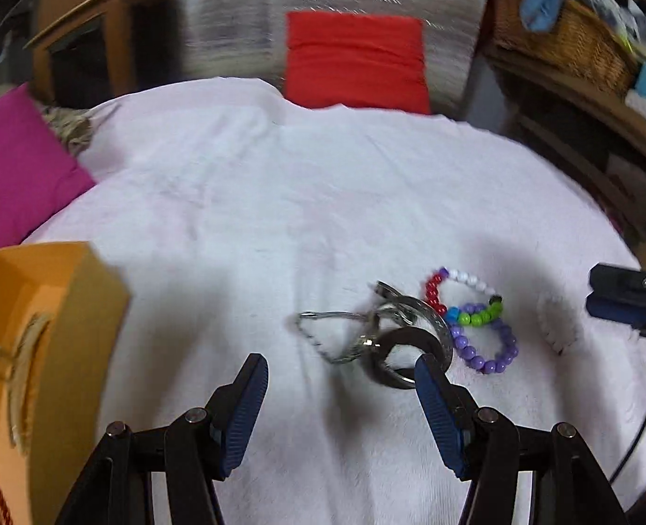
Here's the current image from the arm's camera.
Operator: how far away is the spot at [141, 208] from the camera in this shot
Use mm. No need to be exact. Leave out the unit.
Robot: 279
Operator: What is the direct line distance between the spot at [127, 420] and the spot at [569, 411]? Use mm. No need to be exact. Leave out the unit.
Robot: 315
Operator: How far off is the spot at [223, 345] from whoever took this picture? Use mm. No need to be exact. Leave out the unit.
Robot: 179
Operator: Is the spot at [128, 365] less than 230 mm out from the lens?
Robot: Yes
